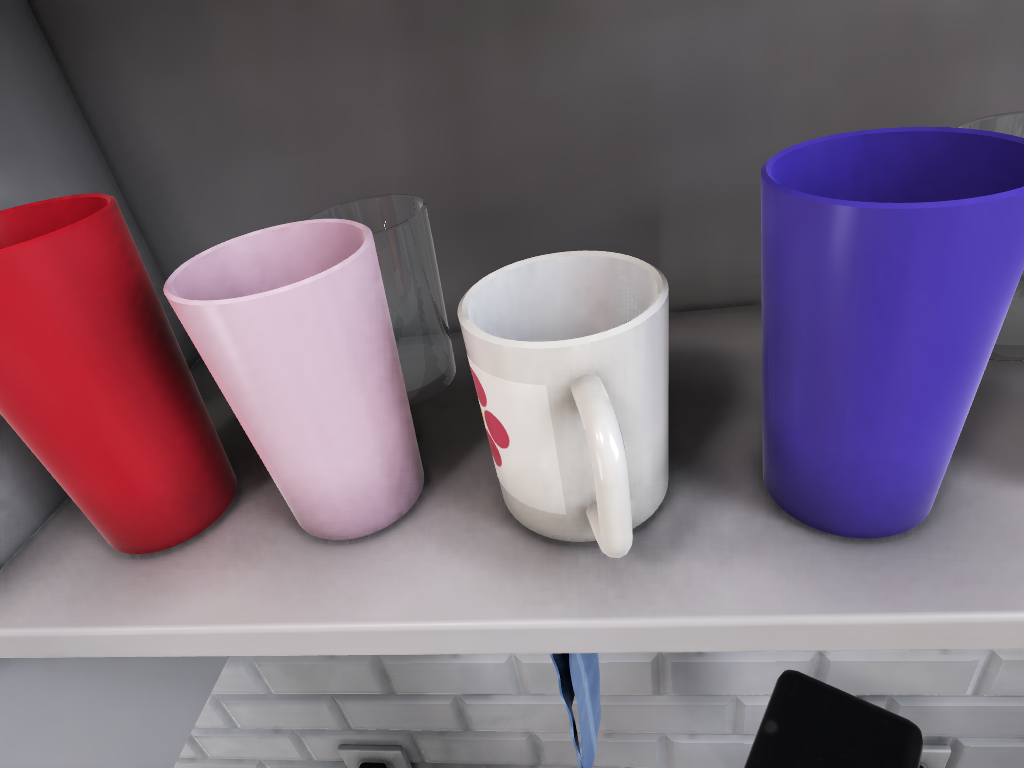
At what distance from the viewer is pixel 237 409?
25.3cm

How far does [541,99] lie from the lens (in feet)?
1.168

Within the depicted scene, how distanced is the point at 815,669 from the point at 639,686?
0.578ft

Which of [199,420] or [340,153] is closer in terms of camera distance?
[199,420]

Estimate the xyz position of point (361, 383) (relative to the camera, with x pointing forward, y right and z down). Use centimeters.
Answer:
(25.2, -5.9, 0.0)

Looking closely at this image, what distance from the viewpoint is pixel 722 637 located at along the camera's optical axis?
0.233 m

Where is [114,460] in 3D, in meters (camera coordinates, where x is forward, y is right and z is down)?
(0.270, -0.168, 0.032)

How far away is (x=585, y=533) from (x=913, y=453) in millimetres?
121

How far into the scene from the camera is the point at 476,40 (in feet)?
1.124

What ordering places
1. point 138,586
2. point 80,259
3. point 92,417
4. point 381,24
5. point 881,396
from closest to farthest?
point 881,396 < point 80,259 < point 92,417 < point 138,586 < point 381,24

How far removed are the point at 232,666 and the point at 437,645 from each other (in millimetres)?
600

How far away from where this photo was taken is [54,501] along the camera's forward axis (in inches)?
13.60

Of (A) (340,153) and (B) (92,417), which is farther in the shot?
(A) (340,153)

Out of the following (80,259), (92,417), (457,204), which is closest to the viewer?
(80,259)

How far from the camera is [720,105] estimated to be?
0.349m

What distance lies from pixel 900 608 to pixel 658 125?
0.873 feet

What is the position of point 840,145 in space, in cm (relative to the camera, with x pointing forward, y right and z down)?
(23.2, 11.9, -8.6)

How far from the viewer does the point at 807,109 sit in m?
0.346

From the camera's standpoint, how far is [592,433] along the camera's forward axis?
198 mm

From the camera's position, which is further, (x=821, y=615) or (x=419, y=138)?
(x=419, y=138)

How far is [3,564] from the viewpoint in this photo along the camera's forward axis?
315 mm

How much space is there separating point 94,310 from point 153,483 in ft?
0.270

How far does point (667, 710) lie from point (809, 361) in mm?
609
